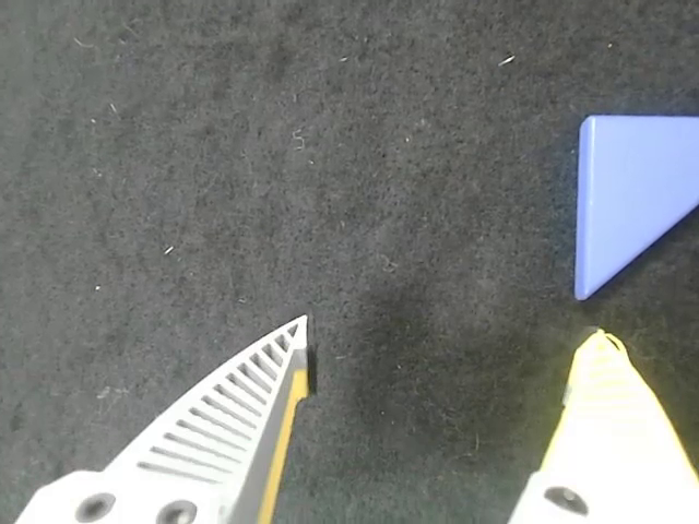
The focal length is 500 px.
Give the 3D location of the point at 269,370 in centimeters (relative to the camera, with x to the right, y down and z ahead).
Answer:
(-1.5, 2.5, 10.8)

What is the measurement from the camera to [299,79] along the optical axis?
0.15m

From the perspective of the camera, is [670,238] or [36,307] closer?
[670,238]

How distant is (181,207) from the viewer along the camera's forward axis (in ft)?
0.49

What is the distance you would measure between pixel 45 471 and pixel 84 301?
0.05m

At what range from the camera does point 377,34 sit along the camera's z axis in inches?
5.90

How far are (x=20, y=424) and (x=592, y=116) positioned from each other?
0.606ft

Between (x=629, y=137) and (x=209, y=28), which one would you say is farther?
(x=209, y=28)

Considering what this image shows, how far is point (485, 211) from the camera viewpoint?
0.446 feet

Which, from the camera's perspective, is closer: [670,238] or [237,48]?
[670,238]

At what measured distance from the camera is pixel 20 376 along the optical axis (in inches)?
6.02

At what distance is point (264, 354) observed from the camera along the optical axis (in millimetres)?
111

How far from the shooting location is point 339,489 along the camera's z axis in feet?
0.44

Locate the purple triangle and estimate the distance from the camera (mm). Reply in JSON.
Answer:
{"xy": [628, 209], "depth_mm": 122}

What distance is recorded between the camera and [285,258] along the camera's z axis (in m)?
0.14

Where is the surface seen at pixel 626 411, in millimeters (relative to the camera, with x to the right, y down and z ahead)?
(53, 29, 92)

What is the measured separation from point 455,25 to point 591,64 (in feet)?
0.13

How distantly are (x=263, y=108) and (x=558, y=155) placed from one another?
3.36 inches
